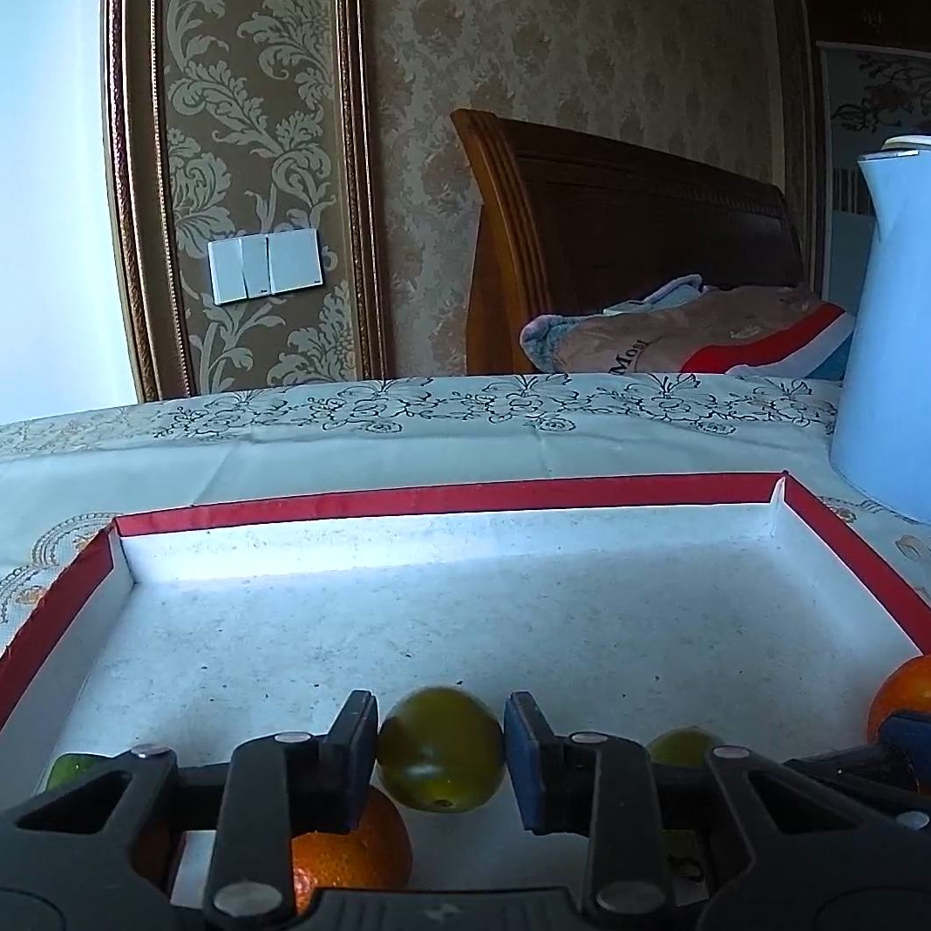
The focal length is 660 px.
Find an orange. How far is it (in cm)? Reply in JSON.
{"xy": [372, 857], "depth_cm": 13.3}
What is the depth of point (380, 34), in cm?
84.7
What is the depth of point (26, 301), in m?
0.666
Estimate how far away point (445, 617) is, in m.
0.254
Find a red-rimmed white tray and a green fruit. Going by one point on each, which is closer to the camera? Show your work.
Red-rimmed white tray: pixel (648, 605), depth ~ 25.3 cm
Green fruit: pixel (440, 759), depth ~ 13.8 cm
Depths: 13.8 < 25.3
Closer: green fruit
